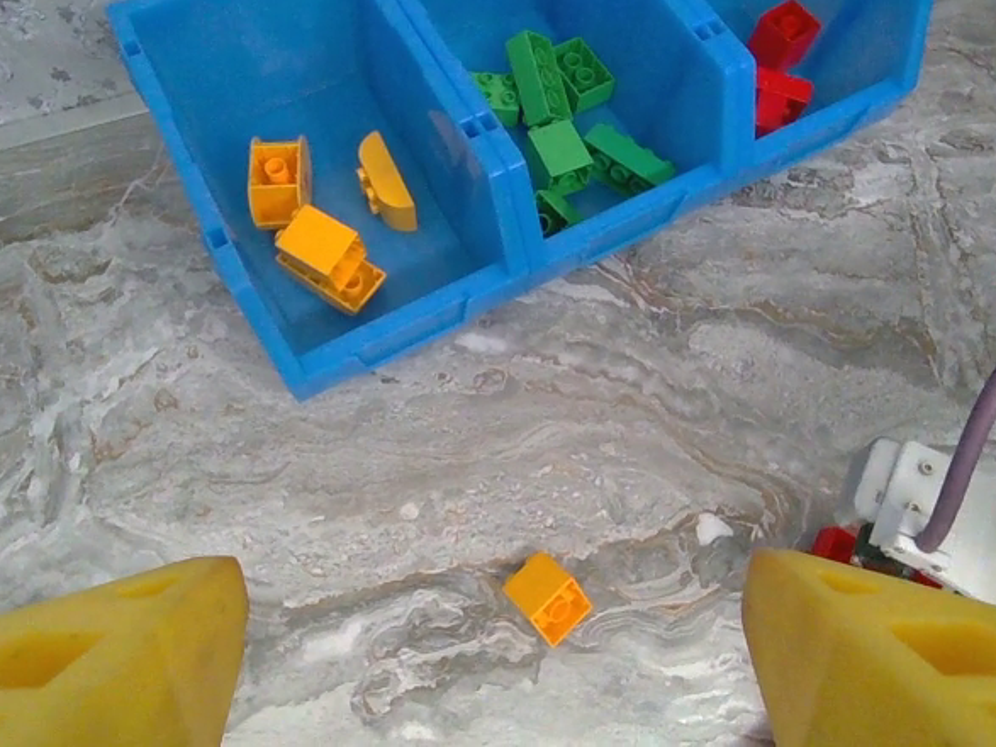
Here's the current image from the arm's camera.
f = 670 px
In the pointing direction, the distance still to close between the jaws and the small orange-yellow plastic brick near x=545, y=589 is 19 centimeters.
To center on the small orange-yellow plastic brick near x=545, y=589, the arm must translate right.
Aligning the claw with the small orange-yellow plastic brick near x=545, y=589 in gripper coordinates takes 3 centimeters right and 20 centimeters down.
